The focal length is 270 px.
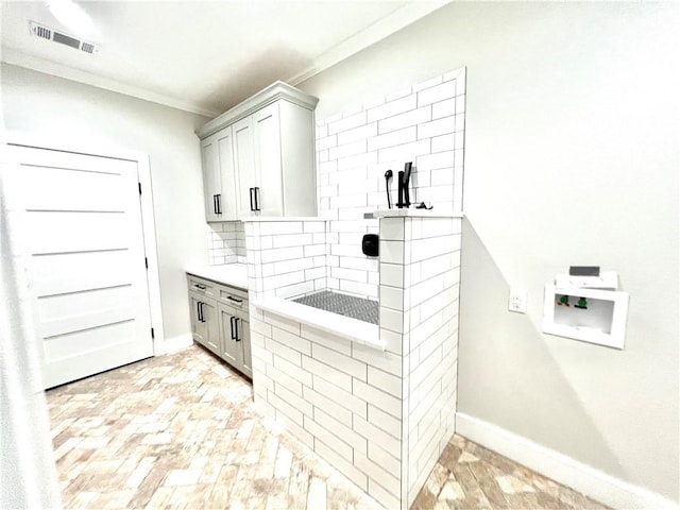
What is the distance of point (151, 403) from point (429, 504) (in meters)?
1.97

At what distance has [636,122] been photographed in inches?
42.5

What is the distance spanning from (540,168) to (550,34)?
59 centimetres

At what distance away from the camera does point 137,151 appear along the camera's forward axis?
2.49 m

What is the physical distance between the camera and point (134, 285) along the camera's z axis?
8.38ft

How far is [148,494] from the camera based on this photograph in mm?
1326

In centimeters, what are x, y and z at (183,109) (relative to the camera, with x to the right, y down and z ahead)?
(-159, -147, 274)

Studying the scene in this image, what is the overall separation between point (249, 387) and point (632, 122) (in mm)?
2724

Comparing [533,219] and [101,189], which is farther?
[101,189]

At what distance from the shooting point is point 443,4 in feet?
4.84

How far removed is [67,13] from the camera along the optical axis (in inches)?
62.5

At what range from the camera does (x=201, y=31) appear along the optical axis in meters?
1.74

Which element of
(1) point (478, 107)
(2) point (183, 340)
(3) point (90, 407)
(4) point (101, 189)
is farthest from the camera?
(2) point (183, 340)

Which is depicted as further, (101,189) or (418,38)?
(101,189)

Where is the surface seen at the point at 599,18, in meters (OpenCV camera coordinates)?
(1.07, -0.98, 1.12)

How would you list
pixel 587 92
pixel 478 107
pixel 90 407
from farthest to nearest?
pixel 90 407, pixel 478 107, pixel 587 92

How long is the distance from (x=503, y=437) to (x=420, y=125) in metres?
1.83

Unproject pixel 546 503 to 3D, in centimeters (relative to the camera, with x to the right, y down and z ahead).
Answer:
(95, 114, 124)

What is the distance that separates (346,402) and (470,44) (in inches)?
76.7

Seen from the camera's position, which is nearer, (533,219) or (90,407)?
(533,219)

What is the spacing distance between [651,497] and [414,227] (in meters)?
1.53

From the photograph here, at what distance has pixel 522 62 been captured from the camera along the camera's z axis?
1.30 metres

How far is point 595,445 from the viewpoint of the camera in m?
1.25
